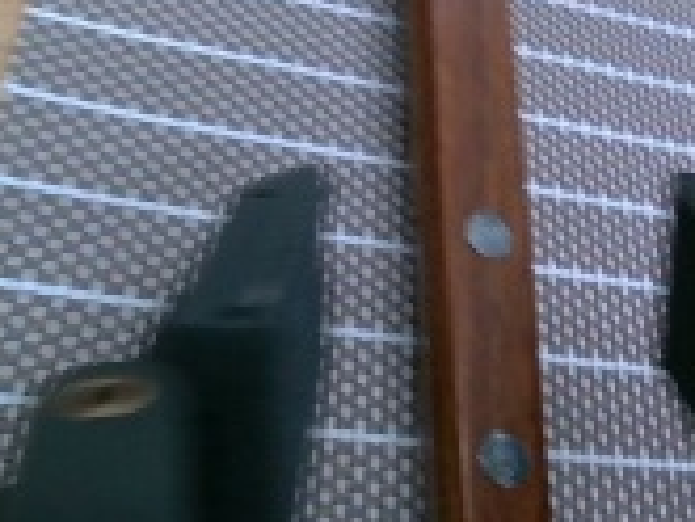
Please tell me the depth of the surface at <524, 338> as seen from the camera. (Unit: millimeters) Approximately 96 millimetres.
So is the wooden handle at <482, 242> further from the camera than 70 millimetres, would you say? Yes.
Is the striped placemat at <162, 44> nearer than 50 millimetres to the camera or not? No.
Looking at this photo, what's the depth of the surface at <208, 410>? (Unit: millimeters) 72 millimetres or so.
